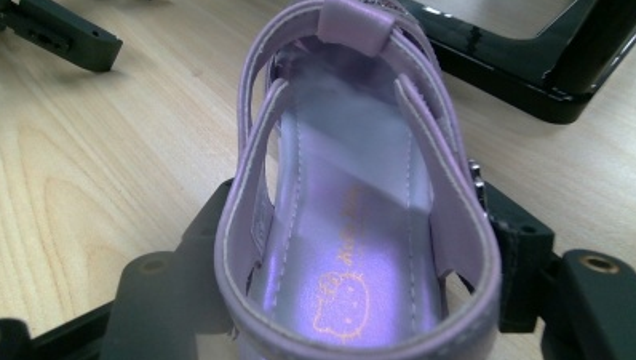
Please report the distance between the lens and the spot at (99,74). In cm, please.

Around 18.2 centimeters.

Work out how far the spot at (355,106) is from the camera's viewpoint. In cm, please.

Around 11.9 centimeters.

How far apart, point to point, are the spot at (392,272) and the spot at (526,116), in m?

Around 0.115 meters.

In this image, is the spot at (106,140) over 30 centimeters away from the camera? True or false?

False.

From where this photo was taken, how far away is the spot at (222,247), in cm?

Around 6.8 centimeters.

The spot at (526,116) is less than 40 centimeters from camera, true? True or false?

True.

